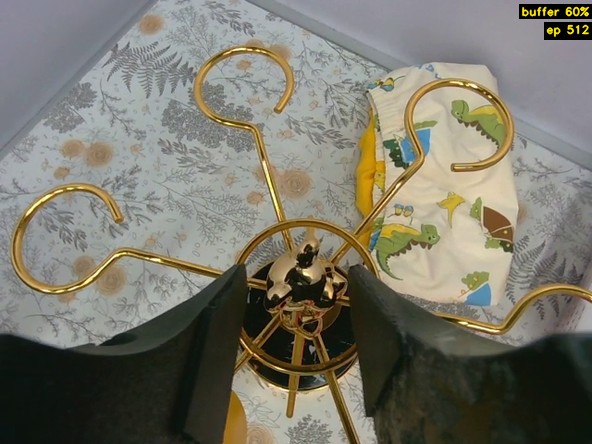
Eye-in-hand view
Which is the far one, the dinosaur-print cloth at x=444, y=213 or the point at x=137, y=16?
the point at x=137, y=16
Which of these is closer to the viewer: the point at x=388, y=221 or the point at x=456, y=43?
the point at x=388, y=221
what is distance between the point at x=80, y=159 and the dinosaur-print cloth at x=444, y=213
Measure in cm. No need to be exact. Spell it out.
forty-nine centimetres
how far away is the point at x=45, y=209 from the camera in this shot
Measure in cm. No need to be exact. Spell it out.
forty-eight centimetres
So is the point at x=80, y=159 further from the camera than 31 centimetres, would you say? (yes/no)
yes
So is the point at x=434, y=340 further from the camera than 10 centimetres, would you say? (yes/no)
no
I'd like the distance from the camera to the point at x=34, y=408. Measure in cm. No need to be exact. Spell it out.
four centimetres
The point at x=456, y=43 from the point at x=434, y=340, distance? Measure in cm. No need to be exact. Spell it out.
fifty-three centimetres
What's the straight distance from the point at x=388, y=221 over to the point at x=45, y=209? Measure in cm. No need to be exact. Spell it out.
forty-five centimetres
